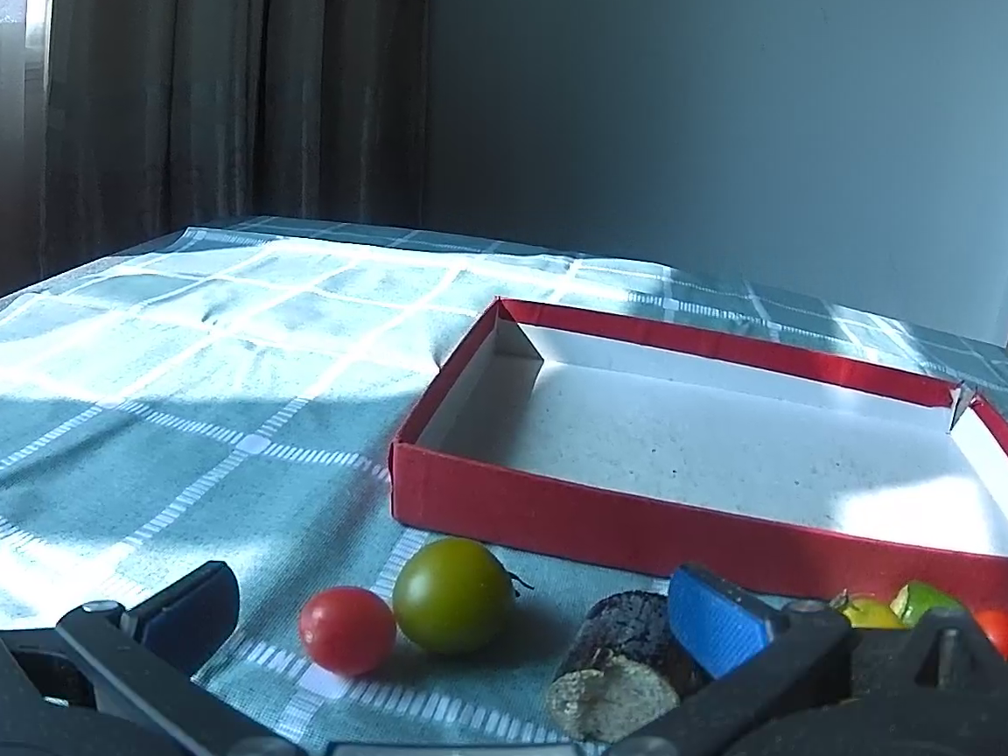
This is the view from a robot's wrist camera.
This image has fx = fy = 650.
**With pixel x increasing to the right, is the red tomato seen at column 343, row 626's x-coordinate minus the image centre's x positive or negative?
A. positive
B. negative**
B. negative

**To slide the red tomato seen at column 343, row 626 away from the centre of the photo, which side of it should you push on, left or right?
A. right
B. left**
A. right

